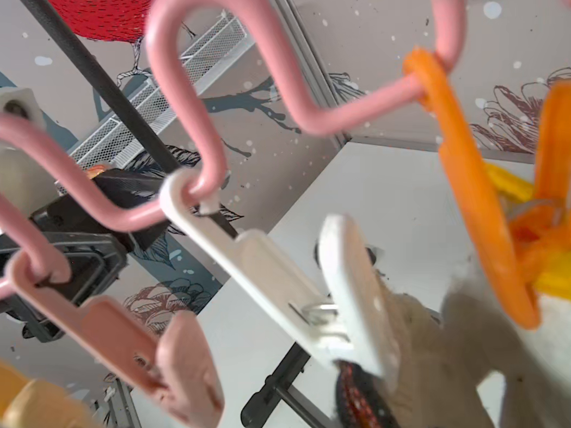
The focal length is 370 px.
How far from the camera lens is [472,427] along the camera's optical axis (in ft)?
0.339

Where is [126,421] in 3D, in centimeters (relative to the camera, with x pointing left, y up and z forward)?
(30.2, -36.6, 66.5)

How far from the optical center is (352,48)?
750 mm

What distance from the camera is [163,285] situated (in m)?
0.785

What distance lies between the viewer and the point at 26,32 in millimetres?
581

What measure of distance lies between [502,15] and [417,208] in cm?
27.7

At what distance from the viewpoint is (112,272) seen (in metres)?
0.217

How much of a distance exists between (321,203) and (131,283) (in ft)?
1.404

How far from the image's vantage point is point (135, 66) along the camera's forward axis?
0.675m

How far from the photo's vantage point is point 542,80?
0.543 meters

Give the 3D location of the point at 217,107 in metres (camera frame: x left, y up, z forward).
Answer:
(0.143, 0.206, 0.773)

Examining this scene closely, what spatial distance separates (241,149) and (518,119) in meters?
0.517

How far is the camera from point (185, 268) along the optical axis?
80.8 centimetres

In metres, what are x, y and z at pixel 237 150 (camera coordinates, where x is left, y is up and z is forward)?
(0.108, 0.129, 0.819)

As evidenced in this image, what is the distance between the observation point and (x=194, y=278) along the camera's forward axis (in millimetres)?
823
